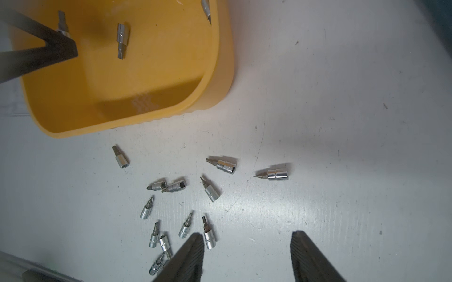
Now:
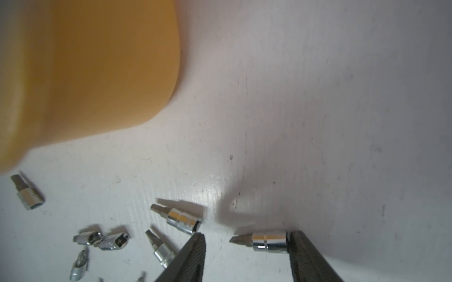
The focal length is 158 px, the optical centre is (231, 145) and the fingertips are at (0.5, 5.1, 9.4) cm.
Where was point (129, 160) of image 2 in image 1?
[194, 132]
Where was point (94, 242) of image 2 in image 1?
[163, 188]
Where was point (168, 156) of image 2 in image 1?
[219, 128]
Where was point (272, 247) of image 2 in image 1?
[280, 176]
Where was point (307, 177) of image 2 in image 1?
[298, 136]
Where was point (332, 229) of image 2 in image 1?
[312, 166]
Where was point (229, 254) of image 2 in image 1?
[252, 190]
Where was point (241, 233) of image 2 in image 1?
[260, 173]
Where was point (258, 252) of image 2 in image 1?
[270, 183]
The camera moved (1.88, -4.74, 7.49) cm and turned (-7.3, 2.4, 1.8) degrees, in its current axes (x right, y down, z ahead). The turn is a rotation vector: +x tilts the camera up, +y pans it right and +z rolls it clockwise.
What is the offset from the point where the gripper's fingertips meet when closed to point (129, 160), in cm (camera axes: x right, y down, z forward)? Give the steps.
In image 1: (194, 132)
Lens distortion: small
With the camera's turn undone = (194, 132) rotated by (7.3, -2.4, -1.8) degrees = (185, 112)
Disparity in x = 185 - 129 = 56 px
Pixels from centre = 185 - 231 = -46 px
Depth = (focal length * move right - pixels from centre * move ahead) / disparity = (158 * 1.88 - (-46) * 7.49) / 56 = (297.04 - (-344.54)) / 56 = 641.58 / 56 = 11.5 cm
Right of the camera = (x - centre x) * depth / focal length = (129 - 231) * 11.5 / 158 = -7.4 cm
Down from the camera = (y - centre y) * depth / focal length = (160 - 145) * 11.5 / 158 = 1.1 cm
Offset = (right, down, depth) - fingertips = (-7.4, 1.1, 11.5) - (0.5, 5.1, 9.4) = (-7.9, -4.0, 2.1) cm
Between the fingers? no
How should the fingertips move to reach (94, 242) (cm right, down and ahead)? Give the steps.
In image 1: (163, 188)
Lens distortion: small
With the camera's turn undone = (163, 188) rotated by (7.3, -2.4, -1.8) degrees = (158, 170)
Disparity in y = 170 - 242 = -72 px
Pixels from centre = 170 - 145 = 25 px
Depth = (focal length * move down - pixels from centre * move ahead) / disparity = (158 * (-4.74) - 25 * 7.49) / (-72) = (-748.92 - 187.25) / (-72) = -936.17 / (-72) = 13.0 cm
Right of the camera ~ -11.3 cm
Down from the camera ~ 7.5 cm
Offset = (right, down, depth) - fingertips = (-11.3, 7.5, 13.0) - (0.5, 5.1, 9.4) = (-11.8, 2.4, 3.6) cm
Between the fingers? no
